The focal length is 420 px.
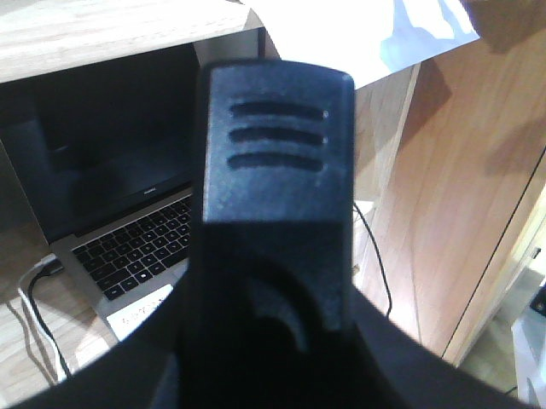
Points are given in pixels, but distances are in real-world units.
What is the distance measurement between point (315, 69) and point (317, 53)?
0.290 metres

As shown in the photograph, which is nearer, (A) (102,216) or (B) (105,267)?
(B) (105,267)

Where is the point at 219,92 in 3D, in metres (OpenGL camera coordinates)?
(-0.009, 0.019, -0.088)

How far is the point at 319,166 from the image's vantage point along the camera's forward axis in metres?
0.087

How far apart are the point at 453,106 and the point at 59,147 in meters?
0.603

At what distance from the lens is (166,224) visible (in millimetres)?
617

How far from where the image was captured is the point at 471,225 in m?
0.749

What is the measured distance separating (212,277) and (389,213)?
83.3 centimetres

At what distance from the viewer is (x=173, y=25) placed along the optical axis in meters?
0.309

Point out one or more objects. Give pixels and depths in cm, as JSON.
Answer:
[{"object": "black stapler", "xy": [273, 169], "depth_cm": 8.6}]

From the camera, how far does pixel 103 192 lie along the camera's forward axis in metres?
0.611

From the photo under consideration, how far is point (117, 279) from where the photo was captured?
533mm

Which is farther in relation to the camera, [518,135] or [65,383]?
[518,135]

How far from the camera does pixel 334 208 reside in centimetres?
8.6

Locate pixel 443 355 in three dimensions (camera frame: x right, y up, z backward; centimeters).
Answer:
(40.3, -38.0, -93.1)

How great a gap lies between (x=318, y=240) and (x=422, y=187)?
2.479ft

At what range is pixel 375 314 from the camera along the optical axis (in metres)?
0.087

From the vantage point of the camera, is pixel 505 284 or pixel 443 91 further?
pixel 505 284
